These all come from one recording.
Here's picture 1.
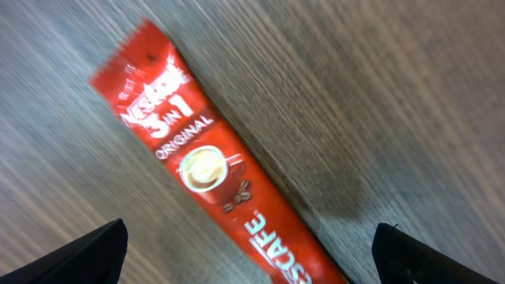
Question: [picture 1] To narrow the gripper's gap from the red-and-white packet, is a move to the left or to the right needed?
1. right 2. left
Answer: 2. left

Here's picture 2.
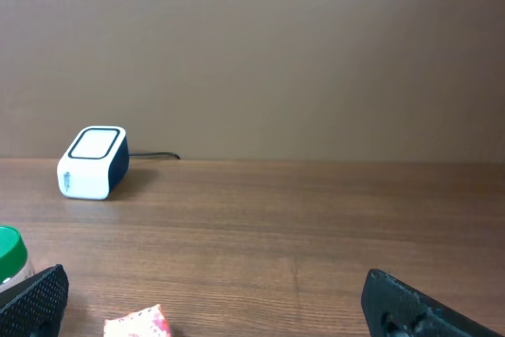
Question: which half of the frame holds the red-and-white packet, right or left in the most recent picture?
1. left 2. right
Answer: 1. left

